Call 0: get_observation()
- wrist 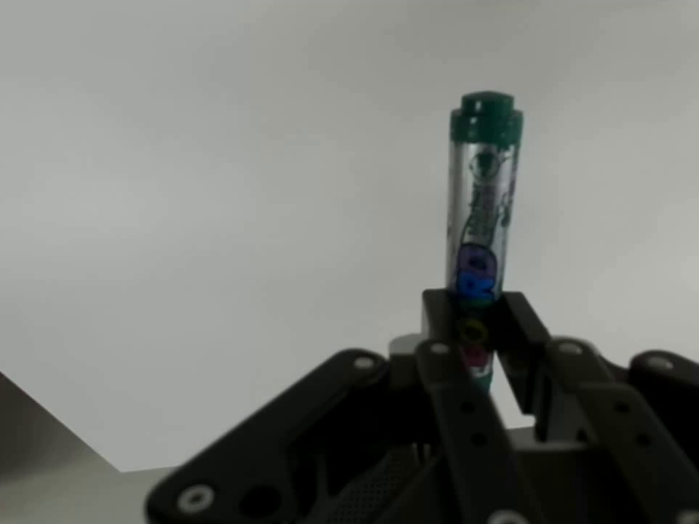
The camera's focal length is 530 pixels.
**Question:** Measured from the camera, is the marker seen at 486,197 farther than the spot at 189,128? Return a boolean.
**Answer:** False

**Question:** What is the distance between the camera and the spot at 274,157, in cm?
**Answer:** 32.3

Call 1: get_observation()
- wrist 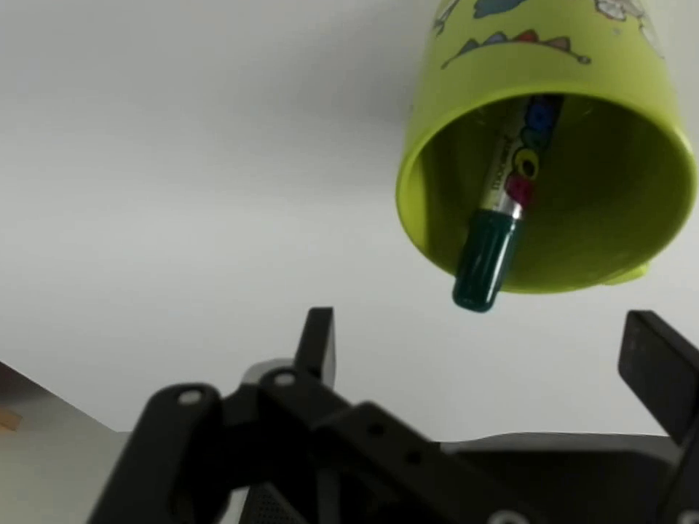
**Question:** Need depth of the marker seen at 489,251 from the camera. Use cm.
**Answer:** 18.8

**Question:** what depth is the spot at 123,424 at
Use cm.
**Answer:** 71.4

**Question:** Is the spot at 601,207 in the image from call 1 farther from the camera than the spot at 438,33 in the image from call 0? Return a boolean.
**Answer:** False

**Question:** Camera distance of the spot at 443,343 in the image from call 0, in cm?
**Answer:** 12.8

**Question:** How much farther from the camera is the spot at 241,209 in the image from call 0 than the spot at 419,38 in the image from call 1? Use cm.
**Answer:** 12.5

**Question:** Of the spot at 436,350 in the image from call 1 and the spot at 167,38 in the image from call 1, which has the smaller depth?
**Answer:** spot at 167,38 in the image from call 1

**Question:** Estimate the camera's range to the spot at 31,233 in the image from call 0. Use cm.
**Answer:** 38.9

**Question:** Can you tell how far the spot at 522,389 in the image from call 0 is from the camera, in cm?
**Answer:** 14.2

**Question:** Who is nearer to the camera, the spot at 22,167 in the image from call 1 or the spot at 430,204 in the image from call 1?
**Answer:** spot at 430,204 in the image from call 1

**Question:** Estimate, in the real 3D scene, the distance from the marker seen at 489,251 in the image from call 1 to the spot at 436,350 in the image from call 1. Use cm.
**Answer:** 25.0

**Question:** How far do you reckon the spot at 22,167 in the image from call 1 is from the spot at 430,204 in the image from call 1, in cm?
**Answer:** 27.8

